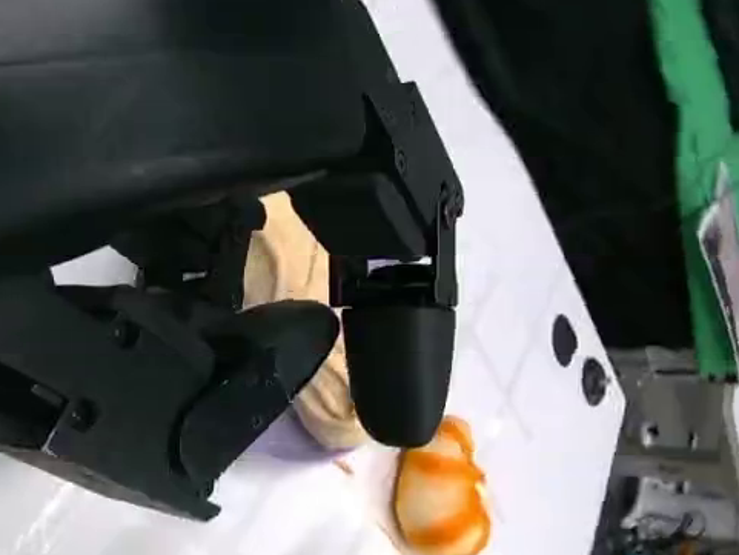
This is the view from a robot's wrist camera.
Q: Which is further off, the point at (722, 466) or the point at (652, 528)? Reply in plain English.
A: In this photo, of the point at (722, 466) and the point at (652, 528), the more distant one is the point at (652, 528).
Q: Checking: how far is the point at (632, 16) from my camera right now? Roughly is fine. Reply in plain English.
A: Seen from the camera, the point at (632, 16) lies at a depth of 75 cm.
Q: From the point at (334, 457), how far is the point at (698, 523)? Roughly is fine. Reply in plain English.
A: Between the point at (334, 457) and the point at (698, 523), the distance is 208 cm.
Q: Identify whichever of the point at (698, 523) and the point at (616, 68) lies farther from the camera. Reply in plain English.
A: Given the point at (698, 523) and the point at (616, 68), the farther one from the lens is the point at (698, 523).
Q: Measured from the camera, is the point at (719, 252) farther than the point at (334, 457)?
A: Yes
